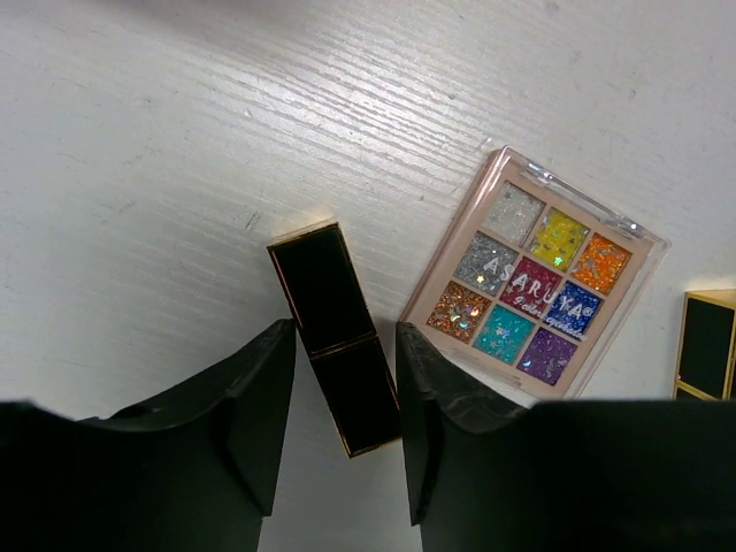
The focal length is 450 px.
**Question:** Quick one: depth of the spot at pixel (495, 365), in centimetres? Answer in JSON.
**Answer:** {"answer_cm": 16.5}

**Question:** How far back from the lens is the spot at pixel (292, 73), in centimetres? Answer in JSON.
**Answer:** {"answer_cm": 14.2}

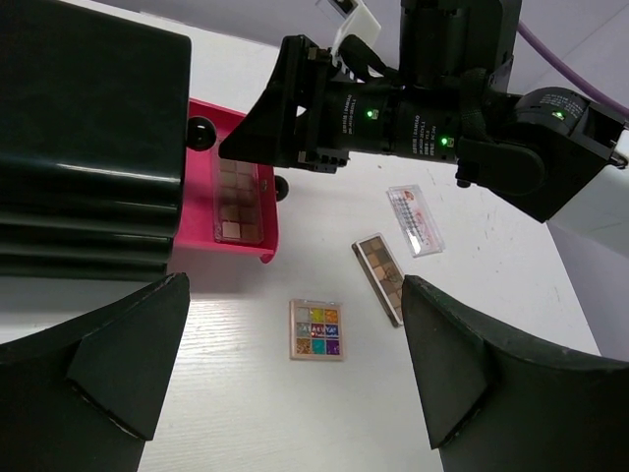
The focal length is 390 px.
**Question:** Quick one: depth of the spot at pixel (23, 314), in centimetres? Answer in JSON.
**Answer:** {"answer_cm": 36.3}

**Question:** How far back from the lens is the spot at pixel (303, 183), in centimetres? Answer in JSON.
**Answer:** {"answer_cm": 56.2}

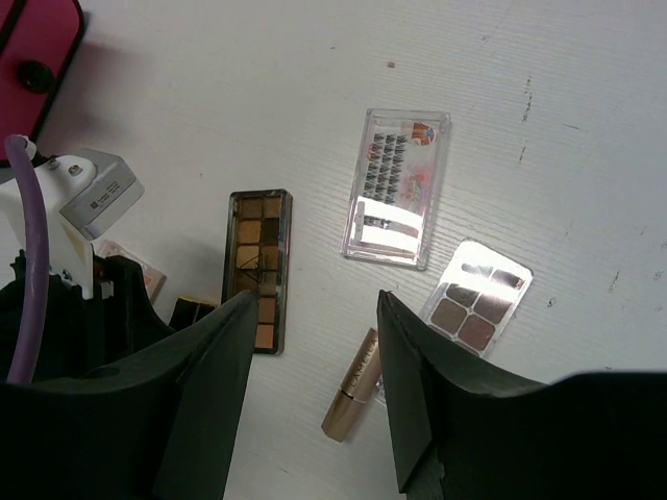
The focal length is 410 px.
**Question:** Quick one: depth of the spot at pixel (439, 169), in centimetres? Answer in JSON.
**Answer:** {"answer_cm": 30.5}

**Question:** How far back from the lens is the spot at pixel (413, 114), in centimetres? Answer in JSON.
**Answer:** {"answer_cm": 31.7}

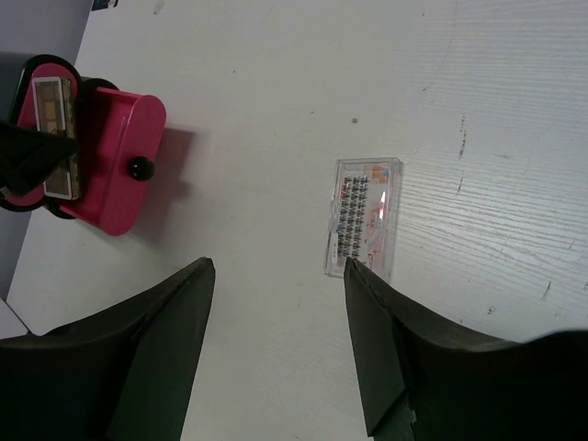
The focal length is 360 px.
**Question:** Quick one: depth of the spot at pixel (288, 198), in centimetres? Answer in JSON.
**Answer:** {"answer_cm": 40.7}

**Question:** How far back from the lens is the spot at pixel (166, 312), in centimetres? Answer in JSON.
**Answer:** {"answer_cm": 9.5}

